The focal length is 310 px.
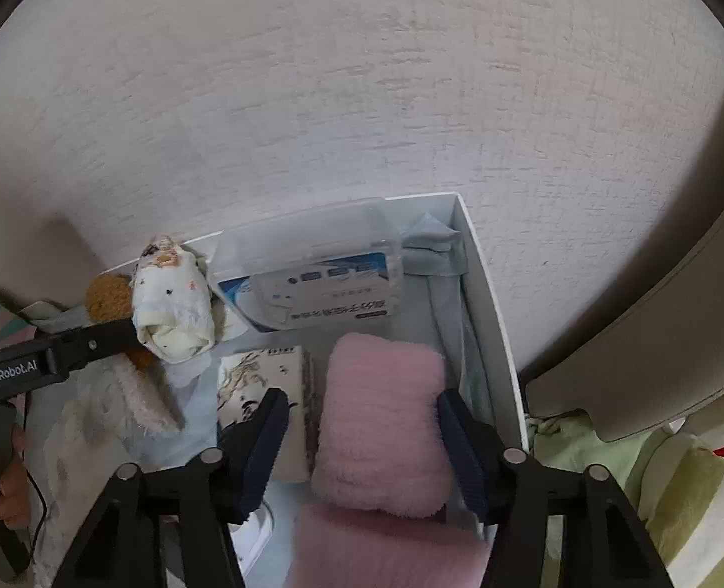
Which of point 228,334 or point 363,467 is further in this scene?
point 228,334

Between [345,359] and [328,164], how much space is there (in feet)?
0.288

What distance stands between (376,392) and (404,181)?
0.325ft

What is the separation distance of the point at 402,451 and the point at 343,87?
135 mm

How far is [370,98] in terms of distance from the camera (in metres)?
0.105

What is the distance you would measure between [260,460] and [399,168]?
0.132m

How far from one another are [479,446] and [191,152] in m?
0.162

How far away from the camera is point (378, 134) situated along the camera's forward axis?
121mm

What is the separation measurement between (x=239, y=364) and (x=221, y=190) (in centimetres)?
8.7

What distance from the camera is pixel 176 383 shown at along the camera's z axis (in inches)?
5.99

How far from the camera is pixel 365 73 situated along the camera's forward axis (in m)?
0.095

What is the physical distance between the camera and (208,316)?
145 millimetres

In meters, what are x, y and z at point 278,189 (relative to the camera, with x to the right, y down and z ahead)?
(-0.041, -0.052, 0.142)

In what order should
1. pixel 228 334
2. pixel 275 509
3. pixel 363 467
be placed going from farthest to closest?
pixel 228 334 > pixel 275 509 > pixel 363 467

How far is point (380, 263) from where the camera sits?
0.124 metres

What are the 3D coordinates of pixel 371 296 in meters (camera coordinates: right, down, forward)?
(0.005, 0.001, 0.139)

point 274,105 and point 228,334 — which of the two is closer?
point 274,105

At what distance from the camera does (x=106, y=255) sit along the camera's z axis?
6.37 inches

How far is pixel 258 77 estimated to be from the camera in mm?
92

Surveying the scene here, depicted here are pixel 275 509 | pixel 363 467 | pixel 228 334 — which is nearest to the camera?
pixel 363 467

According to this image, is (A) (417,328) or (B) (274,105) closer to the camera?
(B) (274,105)

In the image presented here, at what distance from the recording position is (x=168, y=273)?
0.134 meters

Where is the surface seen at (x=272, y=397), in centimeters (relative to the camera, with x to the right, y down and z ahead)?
(-3.1, 3.5, 9.8)
